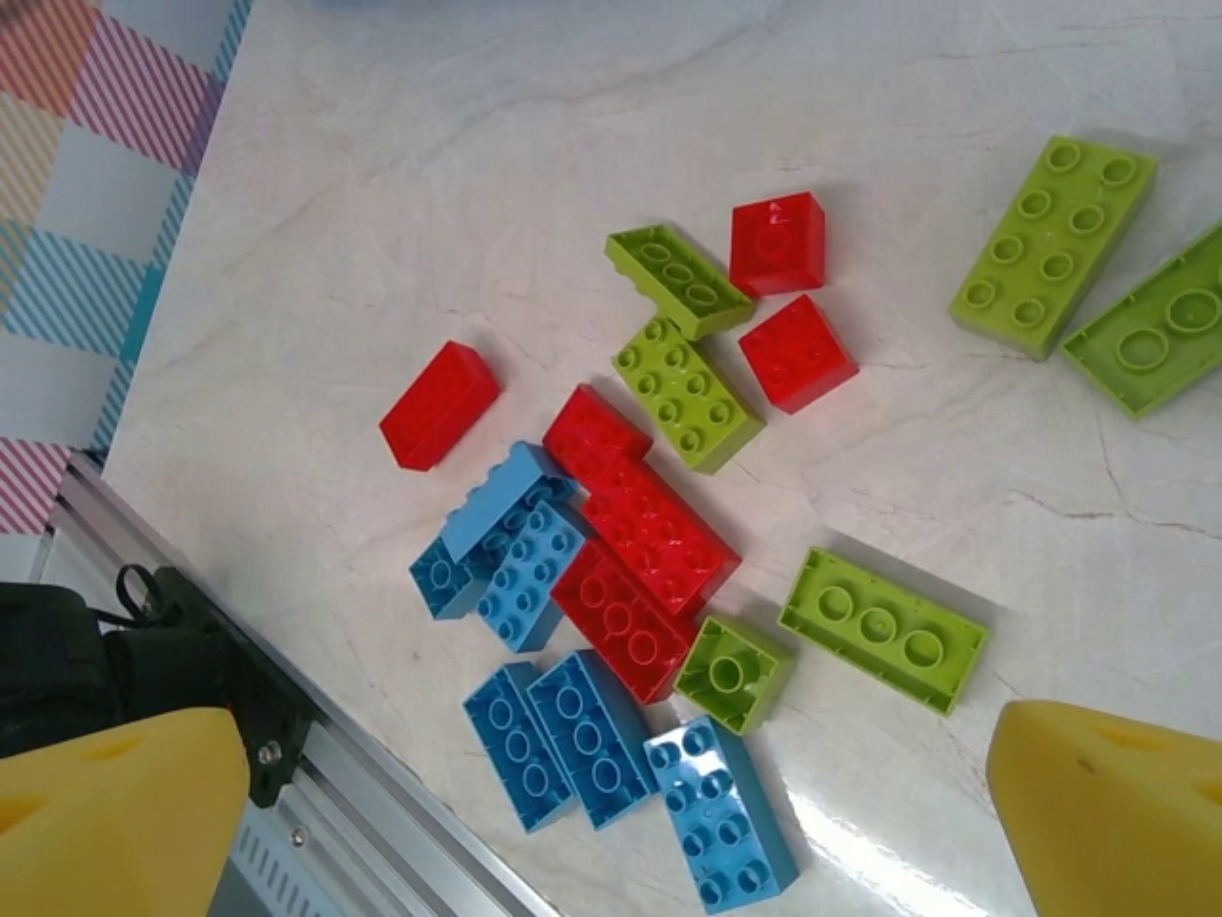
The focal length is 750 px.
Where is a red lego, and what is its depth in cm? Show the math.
Location: (455, 386)
Edges: (396, 459), (481, 357)
Span in pixels = sqrt((481 - 396)^2 + (459 - 357)^2) = 133 px
Real span: about 6.9 cm
Depth = focal length * real span / span in pixels = 750 * 6.9 / 133 = 38.9 cm
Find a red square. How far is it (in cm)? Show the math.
Location: (799, 362)
Edges: (770, 318), (821, 394)
Span in pixels = sqrt((821 - 770)^2 + (394 - 318)^2) = 92 px
Real span: about 3.5 cm
Depth = focal length * real span / span in pixels = 750 * 3.5 / 92 = 28.5 cm
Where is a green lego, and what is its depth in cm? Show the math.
Location: (1072, 211)
Edges: (995, 337), (1110, 148)
Span in pixels = sqrt((1110 - 995)^2 + (337 - 148)^2) = 221 px
Real span: about 6.6 cm
Depth = focal length * real span / span in pixels = 750 * 6.6 / 221 = 22.4 cm
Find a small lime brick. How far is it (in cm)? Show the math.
Location: (736, 669)
Edges: (711, 713), (757, 629)
Span in pixels = sqrt((757 - 711)^2 + (713 - 629)^2) = 96 px
Real span: about 3.5 cm
Depth = focal length * real span / span in pixels = 750 * 3.5 / 96 = 27.3 cm
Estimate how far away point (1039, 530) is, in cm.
24.3
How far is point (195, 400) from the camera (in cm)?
55.6
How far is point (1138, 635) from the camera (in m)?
0.225
